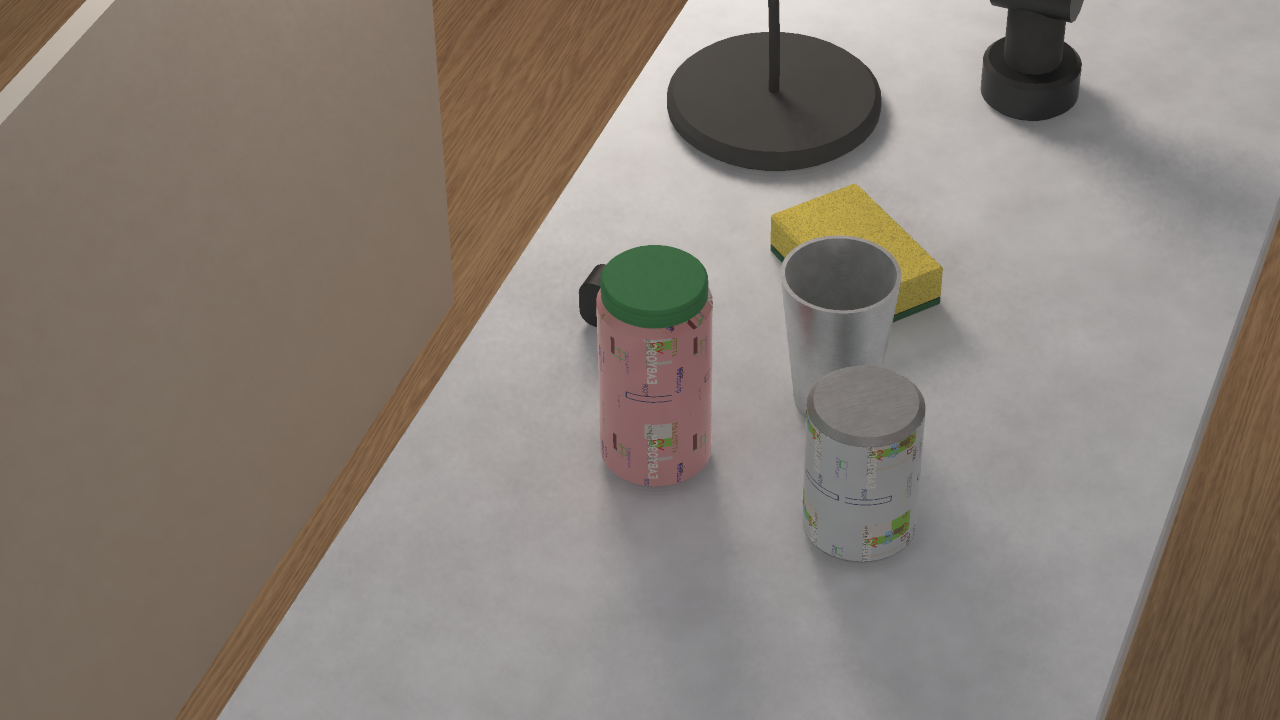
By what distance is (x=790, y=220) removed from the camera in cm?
200.0

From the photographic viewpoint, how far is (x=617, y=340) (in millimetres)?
1766

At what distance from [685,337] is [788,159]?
0.36 meters

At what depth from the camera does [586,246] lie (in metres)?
2.03

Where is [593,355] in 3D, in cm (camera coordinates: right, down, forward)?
(-3.2, -0.3, 194.6)

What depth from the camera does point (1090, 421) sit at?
1890 millimetres

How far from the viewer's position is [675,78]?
2156 millimetres

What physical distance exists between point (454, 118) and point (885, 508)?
4.935 feet

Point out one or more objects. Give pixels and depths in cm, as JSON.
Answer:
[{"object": "jar", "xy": [655, 365], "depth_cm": 176.9}, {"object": "cup", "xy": [837, 307], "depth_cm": 189.4}]

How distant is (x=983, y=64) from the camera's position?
214.4 cm

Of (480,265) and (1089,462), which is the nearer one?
(1089,462)

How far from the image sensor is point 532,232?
3.02 metres

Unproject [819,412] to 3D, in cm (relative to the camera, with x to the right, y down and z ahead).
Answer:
(11.1, 3.3, 173.8)

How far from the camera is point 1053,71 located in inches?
83.79

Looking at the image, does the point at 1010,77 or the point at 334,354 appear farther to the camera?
the point at 334,354

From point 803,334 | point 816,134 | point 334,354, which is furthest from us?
point 334,354

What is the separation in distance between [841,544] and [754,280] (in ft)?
0.94

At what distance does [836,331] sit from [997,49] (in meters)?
0.42
